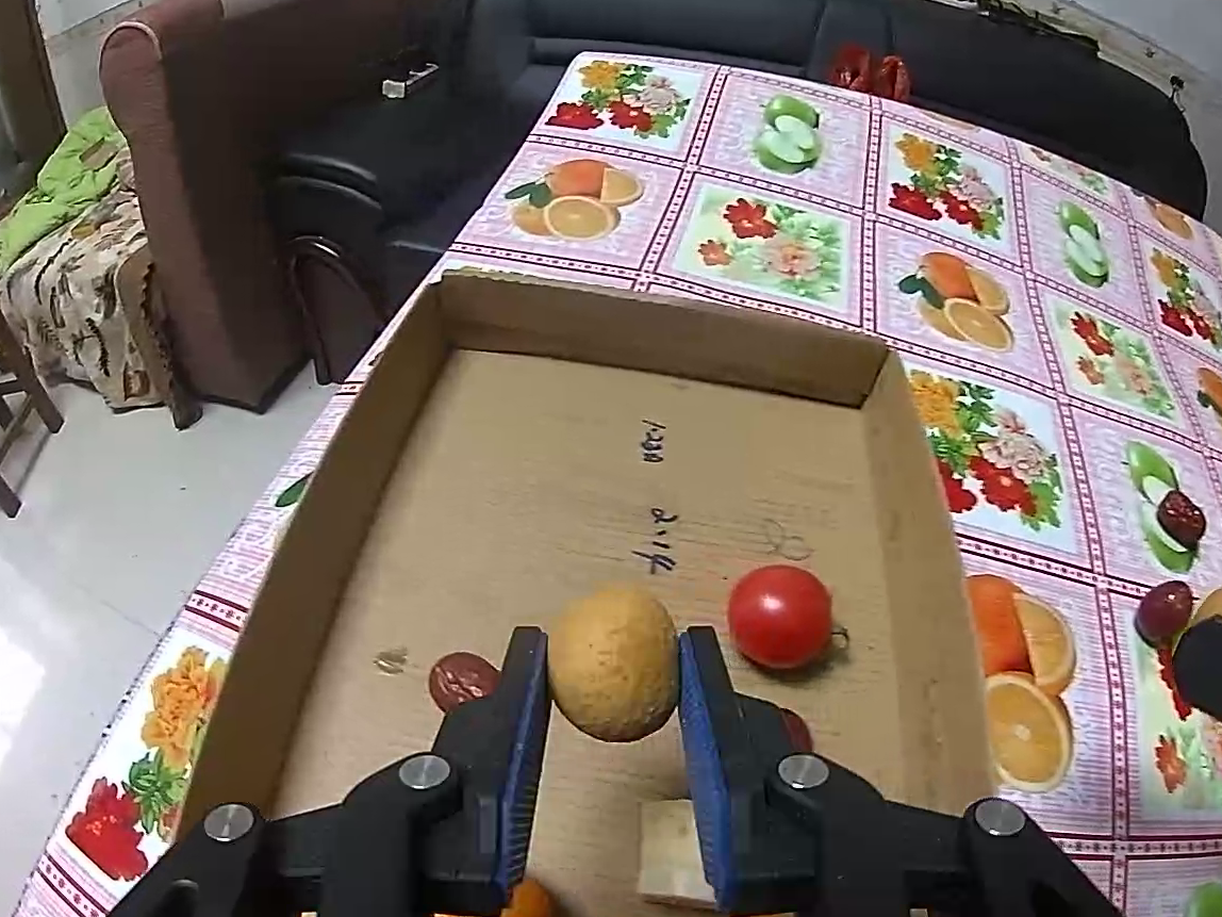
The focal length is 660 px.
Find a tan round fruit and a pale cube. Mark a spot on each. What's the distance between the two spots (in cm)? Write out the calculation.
Tan round fruit: pixel (613, 677), depth ~ 10.8 cm
Pale cube: pixel (672, 867), depth ~ 13.8 cm
Gap across the image ~ 6.2 cm
Depth gap = 13.8 - 10.8 = 3.0 cm
Total distance = sqrt(gap across the image**2 + depth gap**2) = sqrt(6.2**2 + 3.0**2) = 6.9 cm
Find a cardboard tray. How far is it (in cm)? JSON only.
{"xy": [656, 334], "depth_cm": 27.7}
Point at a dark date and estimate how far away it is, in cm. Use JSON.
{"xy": [464, 681], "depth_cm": 17.4}
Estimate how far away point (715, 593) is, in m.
0.22
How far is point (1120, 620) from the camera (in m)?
0.22
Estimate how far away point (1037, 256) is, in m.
0.38
